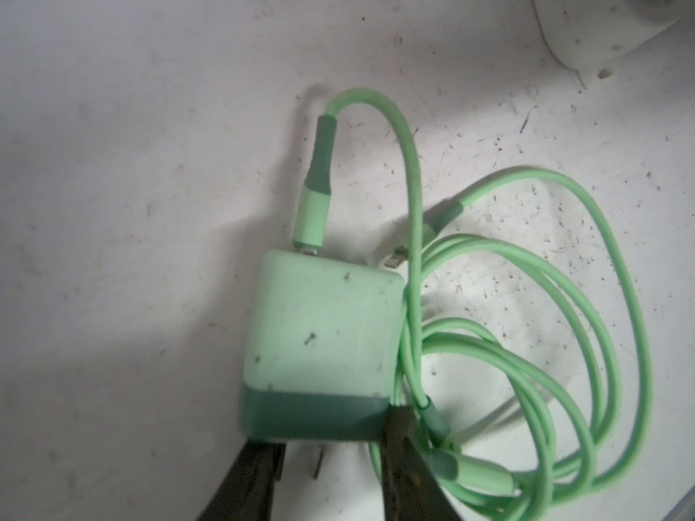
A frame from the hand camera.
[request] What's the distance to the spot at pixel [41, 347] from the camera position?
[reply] About 2.9 in.
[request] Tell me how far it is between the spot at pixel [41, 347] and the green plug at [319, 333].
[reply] Roughly 3.0 in in a straight line.
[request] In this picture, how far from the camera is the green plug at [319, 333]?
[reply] Maybe 3.0 in.
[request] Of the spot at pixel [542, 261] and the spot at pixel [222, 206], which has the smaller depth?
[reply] The spot at pixel [222, 206] is in front.
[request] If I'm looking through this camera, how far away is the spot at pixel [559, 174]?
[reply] The spot at pixel [559, 174] sits about 5.5 in away.
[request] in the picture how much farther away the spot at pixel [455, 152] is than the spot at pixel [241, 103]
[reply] About 1.2 in.
